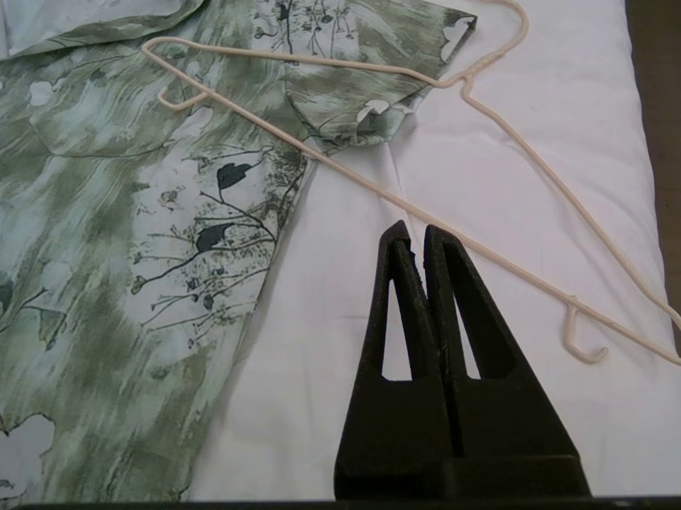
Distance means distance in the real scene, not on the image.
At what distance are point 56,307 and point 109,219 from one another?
2.22 inches

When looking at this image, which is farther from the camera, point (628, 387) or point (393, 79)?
point (393, 79)

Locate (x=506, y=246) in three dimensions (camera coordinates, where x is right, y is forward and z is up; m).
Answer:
(0.099, 0.265, 0.005)

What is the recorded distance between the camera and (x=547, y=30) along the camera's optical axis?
1.133 ft

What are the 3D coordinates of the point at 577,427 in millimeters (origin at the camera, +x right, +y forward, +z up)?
(120, 219, -88)

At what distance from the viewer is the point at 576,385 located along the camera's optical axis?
22.4 centimetres

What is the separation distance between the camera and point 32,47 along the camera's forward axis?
35.9cm

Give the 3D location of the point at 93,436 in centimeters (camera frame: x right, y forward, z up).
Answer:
(-12.2, 24.1, -9.1)

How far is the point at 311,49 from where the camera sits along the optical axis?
13.40 inches

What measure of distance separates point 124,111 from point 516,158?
0.896 ft

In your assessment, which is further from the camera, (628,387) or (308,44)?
(308,44)

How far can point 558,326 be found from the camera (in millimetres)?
239

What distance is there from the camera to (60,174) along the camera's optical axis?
305 mm

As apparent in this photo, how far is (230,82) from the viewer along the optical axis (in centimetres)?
33.8

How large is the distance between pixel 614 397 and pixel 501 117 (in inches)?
7.64

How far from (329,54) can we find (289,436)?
0.261 metres

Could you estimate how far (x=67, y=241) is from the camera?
0.280 metres

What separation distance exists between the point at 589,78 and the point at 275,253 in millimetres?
261

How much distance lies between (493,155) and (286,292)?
161 mm

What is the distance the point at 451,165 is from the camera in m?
0.294
